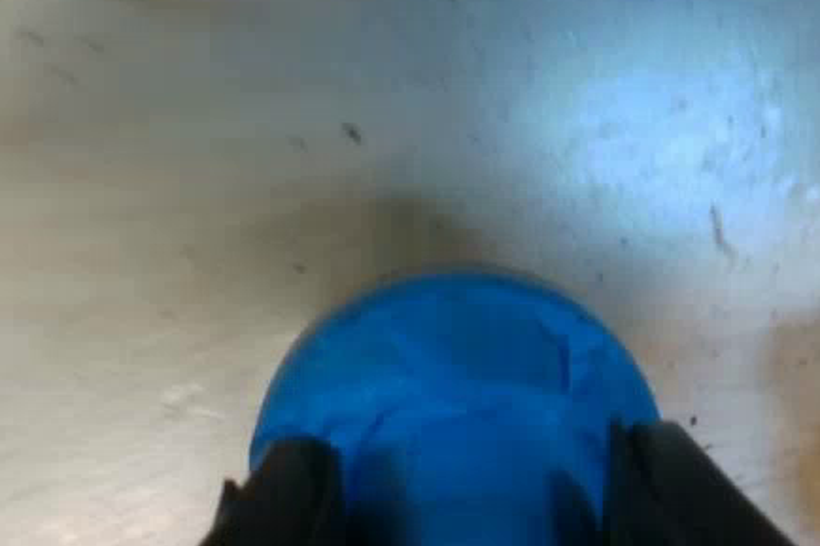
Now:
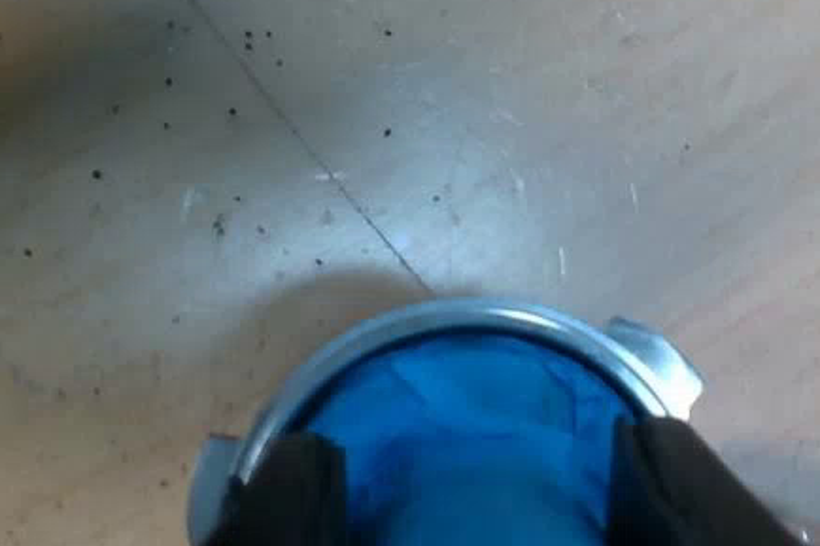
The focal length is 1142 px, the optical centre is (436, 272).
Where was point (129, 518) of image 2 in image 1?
[759, 416]
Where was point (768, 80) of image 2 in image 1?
out of view
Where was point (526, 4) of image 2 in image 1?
out of view
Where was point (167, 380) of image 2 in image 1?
out of view
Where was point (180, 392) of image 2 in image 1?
out of view
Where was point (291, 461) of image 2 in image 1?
on the gripper
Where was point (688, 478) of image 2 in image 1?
on the gripper
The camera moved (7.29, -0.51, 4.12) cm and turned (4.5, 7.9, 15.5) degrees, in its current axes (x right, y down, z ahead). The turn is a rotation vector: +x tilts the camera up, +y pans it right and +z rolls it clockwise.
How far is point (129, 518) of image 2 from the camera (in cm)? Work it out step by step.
In image 1: (759, 416)
Lens distortion: small
With the camera's turn undone = (759, 416) rotated by (-4.5, -7.9, -15.5) degrees = (636, 432)
Disparity in x = 636 - 129 = 507 px
Pixels from centre = 636 - 436 = 200 px
Depth = (focal length * move right - pixels from centre * move ahead) / disparity = (1142 * 7.29 - 200 * 4.12) / 507 = (8325.18 - 824) / 507 = 7501.18 / 507 = 14.8 cm
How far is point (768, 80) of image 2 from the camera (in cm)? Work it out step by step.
In image 1: out of view, so can't triangulate
Depth ≈ 16.4 cm
